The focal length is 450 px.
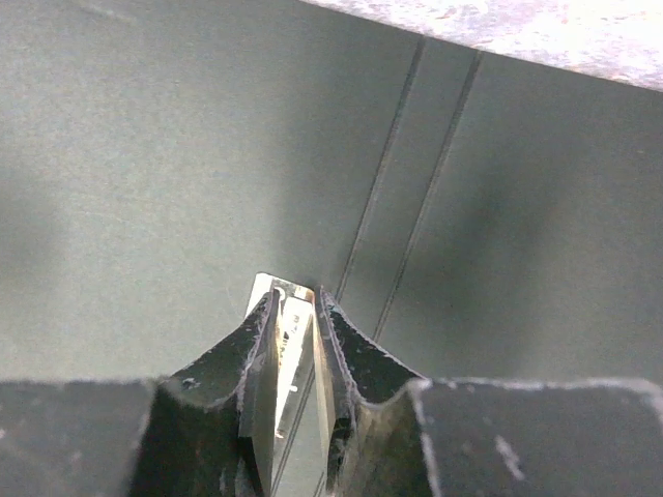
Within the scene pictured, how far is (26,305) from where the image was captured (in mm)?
218

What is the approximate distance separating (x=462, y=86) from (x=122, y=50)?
136 millimetres

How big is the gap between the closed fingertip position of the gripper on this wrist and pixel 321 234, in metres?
0.040

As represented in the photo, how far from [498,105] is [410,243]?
0.058m

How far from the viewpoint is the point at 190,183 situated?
188mm

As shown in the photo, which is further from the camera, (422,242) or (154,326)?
(154,326)

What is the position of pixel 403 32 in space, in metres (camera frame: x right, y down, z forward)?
(0.025, -0.076, 0.160)

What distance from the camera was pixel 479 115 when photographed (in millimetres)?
161

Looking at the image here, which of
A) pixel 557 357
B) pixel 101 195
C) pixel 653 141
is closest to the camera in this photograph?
pixel 653 141

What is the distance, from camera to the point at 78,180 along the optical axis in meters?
0.198

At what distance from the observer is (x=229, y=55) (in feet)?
0.564

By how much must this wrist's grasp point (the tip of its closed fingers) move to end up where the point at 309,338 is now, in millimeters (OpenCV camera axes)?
(2, 21, 41)

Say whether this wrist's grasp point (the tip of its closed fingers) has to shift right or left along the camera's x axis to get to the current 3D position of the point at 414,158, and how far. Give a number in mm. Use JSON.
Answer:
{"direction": "right", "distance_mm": 42}

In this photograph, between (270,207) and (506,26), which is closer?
(506,26)

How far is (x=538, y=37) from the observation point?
0.153m

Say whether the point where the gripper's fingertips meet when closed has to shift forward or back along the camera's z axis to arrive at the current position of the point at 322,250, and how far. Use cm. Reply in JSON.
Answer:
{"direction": "forward", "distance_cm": 3.3}

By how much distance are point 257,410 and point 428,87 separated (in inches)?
5.17

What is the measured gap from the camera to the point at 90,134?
191 millimetres

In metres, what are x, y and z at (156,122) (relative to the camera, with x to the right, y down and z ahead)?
(-0.074, -0.053, 0.184)

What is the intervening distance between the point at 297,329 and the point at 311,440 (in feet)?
0.175

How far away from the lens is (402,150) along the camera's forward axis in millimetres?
169

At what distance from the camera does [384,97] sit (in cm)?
16.6

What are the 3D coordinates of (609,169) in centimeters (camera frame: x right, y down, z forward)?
(9.4, -2.7, 15.8)

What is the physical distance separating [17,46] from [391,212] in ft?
0.583

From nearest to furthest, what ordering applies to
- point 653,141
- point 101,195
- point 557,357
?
1. point 653,141
2. point 557,357
3. point 101,195

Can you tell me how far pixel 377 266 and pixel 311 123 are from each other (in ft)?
0.202
